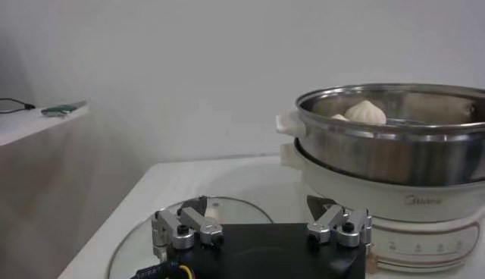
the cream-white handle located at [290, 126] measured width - 46 millimeters
